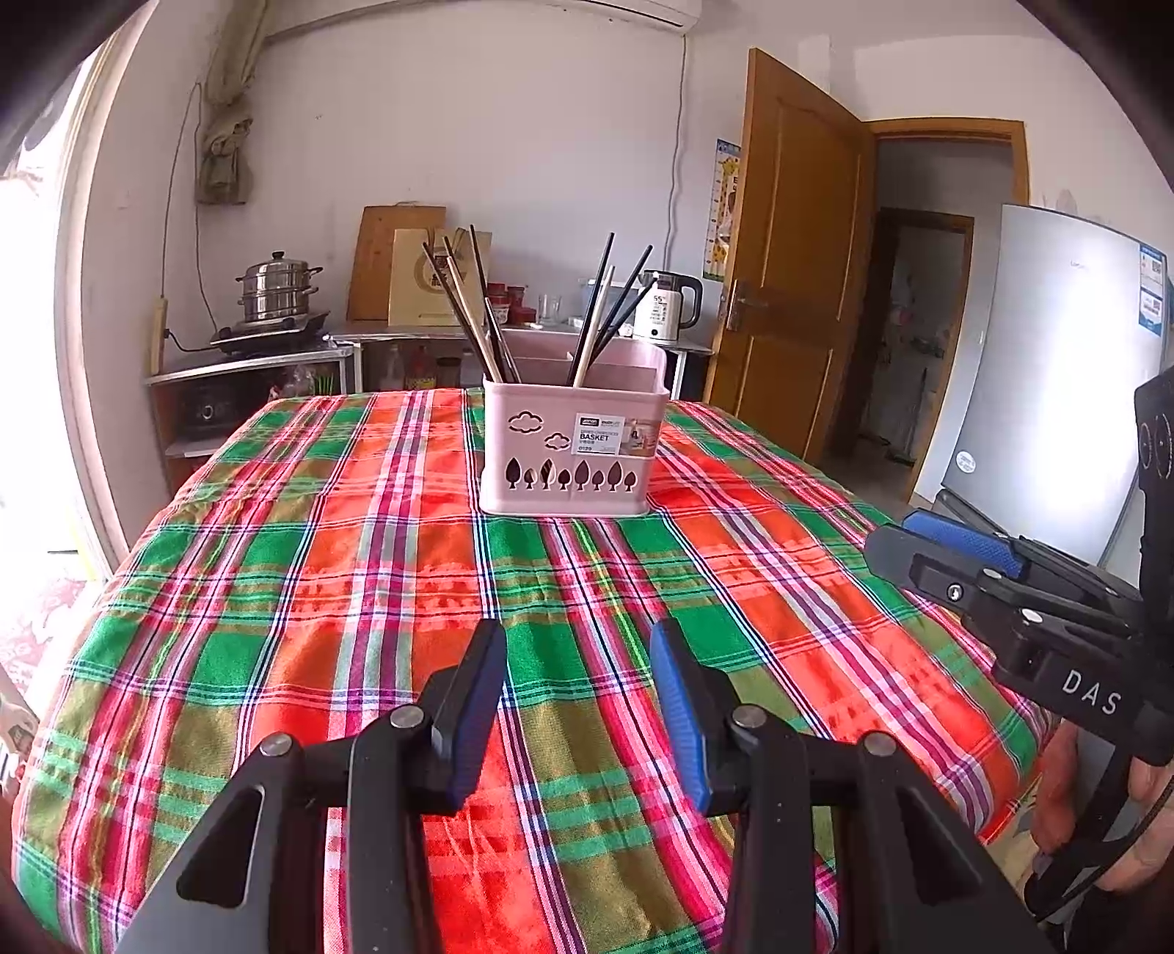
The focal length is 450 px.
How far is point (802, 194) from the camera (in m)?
1.202
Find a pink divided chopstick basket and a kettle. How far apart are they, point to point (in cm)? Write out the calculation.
Pink divided chopstick basket: pixel (564, 452), depth ≈ 35.7 cm
Kettle: pixel (658, 316), depth ≈ 129.7 cm
Difference across the image ≈ 61.8 cm
Depth difference = 129.7 − 35.7 = 94.0 cm
Straight-line distance = √(difference across the image² + depth difference²) = √(61.8² + 94.0²) = 112.5 cm
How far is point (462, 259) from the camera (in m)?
1.209
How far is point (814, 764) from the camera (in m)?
0.063
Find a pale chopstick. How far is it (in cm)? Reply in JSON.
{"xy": [601, 303], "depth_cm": 34.4}
